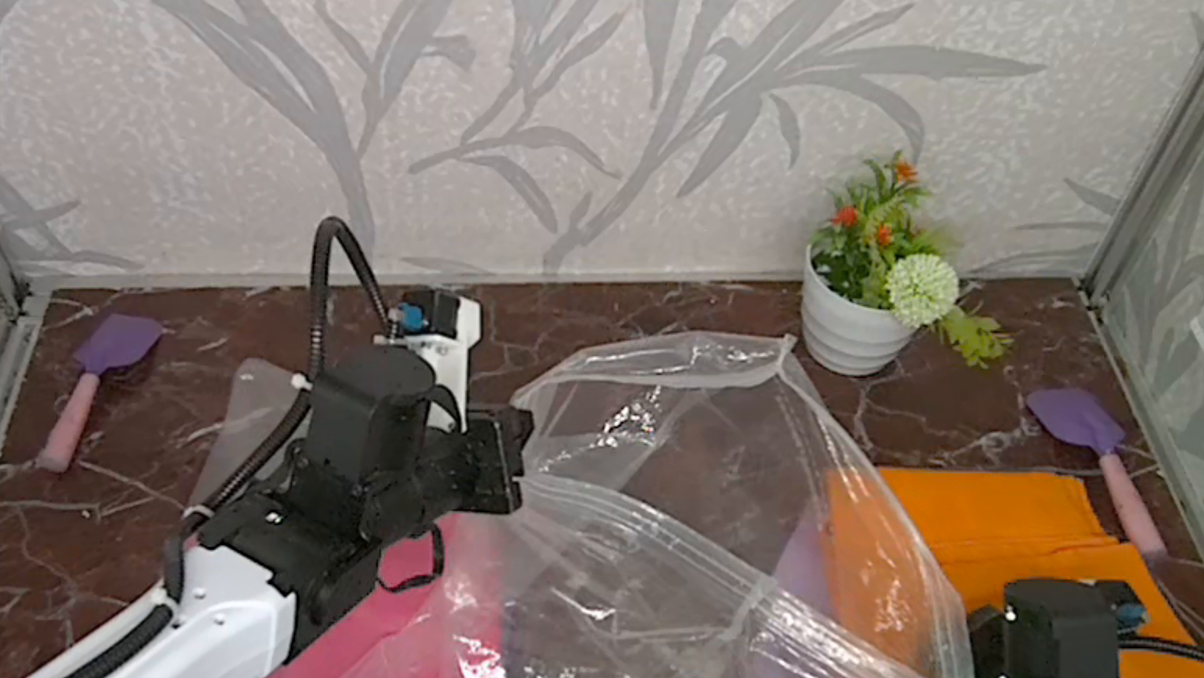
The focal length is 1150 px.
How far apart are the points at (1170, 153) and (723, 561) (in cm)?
69.6
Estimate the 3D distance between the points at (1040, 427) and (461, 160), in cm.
62.4
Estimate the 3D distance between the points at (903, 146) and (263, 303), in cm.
67.8
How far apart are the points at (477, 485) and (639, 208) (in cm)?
55.6
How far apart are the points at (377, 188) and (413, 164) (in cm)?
4.8
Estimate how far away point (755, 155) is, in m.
1.161
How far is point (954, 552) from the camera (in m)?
0.976
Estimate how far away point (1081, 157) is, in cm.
115.8
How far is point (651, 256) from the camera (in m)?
1.256
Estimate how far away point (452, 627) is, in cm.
88.2
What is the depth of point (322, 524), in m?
0.648
